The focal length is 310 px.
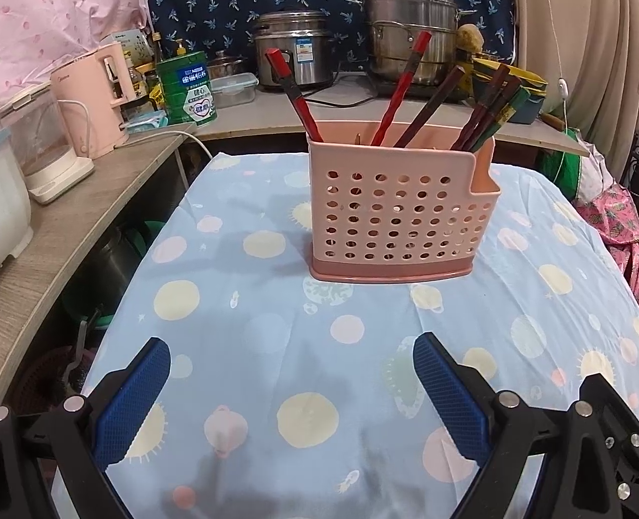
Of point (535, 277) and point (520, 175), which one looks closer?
point (535, 277)

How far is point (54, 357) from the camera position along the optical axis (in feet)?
1.422

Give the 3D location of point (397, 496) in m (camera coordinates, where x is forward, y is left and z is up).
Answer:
(0.166, -0.061, -0.169)

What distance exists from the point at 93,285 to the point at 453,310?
0.630 m

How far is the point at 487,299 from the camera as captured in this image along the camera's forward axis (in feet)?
0.950

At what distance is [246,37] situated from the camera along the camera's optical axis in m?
0.938

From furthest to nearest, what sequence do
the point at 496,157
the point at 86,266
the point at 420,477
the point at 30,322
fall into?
the point at 496,157 → the point at 86,266 → the point at 30,322 → the point at 420,477

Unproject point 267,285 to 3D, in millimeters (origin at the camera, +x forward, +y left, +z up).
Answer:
(310, 53, -27)

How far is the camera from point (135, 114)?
70.5cm

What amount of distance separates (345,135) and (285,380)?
224 mm

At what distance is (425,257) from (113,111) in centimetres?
68.5

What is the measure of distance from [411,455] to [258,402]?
5.01 inches

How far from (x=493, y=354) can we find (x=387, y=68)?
787 millimetres

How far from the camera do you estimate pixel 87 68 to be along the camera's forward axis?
0.406m

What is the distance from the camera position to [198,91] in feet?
1.989

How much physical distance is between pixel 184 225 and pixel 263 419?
0.915 feet

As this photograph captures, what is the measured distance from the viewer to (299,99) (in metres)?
0.189

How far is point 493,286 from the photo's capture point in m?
0.302

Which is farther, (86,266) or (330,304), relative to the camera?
(86,266)

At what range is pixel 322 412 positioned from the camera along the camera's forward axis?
0.717ft

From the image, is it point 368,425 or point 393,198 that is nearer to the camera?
point 368,425

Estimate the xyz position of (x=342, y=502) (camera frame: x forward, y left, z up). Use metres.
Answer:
(0.166, -0.021, -0.170)

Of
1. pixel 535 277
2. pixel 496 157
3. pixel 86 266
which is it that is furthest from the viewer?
pixel 496 157
